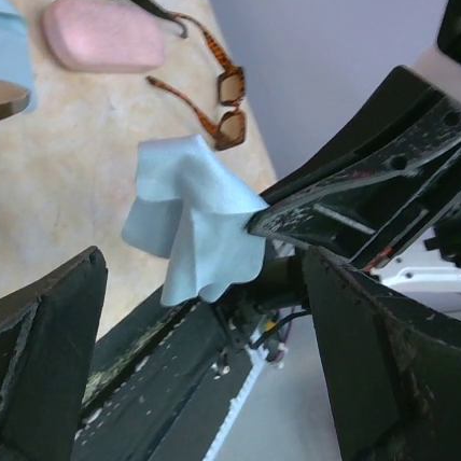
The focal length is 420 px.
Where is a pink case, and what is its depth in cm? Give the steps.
Position in the image: (96, 36)
Opposite edges: (100, 72), (107, 2)
Apparent span = √((107 - 100)² + (72 - 2)²) = 70 px
Real span ≈ 6.6 cm
Distance from the camera = focal length · real span / apparent span = 420 · 6.6 / 70 = 39.6 cm
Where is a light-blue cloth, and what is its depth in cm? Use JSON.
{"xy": [2, 59], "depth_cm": 32.5}
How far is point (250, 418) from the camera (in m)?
0.470
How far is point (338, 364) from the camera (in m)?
0.111
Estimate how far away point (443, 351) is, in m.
0.062
